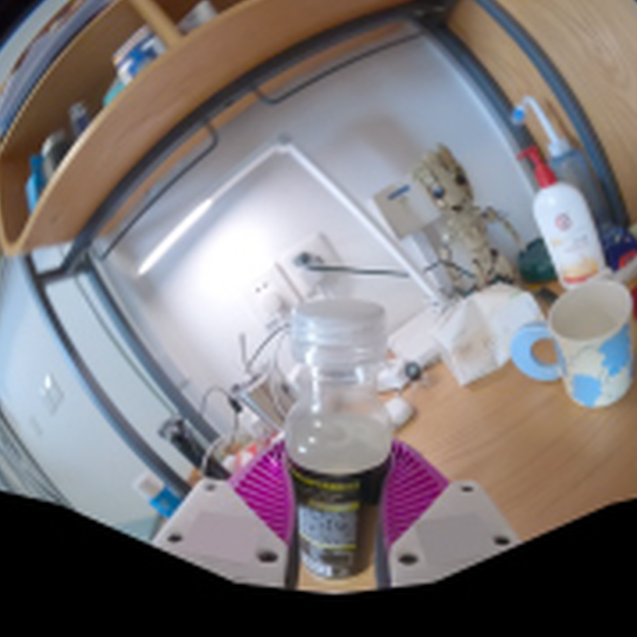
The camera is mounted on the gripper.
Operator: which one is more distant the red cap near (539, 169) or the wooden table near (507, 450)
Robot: the red cap
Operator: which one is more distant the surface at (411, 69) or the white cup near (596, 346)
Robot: the surface at (411, 69)
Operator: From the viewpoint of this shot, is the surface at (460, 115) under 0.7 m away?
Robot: yes
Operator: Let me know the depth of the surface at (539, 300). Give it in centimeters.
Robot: ~36.6 cm
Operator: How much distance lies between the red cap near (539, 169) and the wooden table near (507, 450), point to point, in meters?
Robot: ~0.312 m
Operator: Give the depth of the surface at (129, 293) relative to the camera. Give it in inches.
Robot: ~22.5 in
